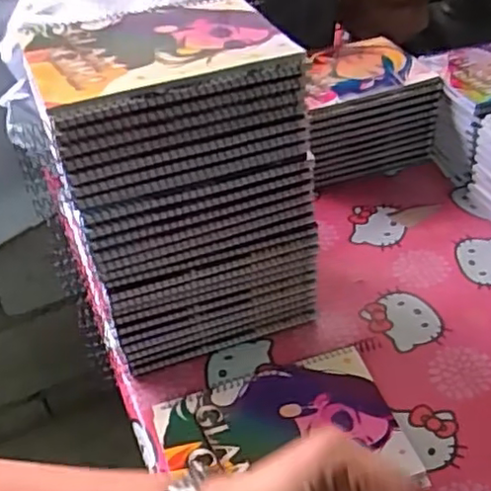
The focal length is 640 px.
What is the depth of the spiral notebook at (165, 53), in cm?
50.7
